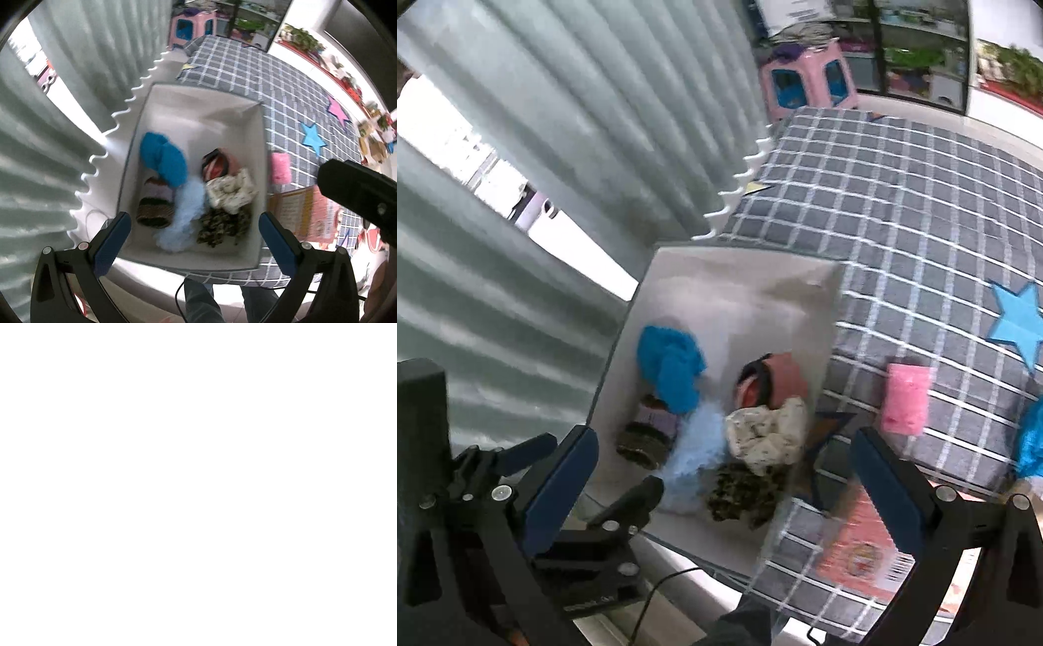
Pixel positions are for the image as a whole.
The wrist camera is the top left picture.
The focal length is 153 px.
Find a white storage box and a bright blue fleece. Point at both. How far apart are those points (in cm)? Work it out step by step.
White storage box: at (261, 159), depth ≈ 22.9 cm
Bright blue fleece: at (164, 159), depth ≈ 22.3 cm
Gap in the image plane ≈ 15.3 cm
Depth gap = 22.9 − 22.3 = 0.6 cm
Straight-line distance = √(gap in the image plane² + depth gap²) = √(15.3² + 0.6²) = 15.3 cm
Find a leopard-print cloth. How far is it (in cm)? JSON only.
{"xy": [223, 226], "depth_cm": 22.0}
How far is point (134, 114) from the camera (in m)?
0.91
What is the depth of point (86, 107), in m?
0.60
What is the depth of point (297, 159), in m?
0.32
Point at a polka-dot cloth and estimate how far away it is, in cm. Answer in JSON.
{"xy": [230, 190], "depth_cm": 24.7}
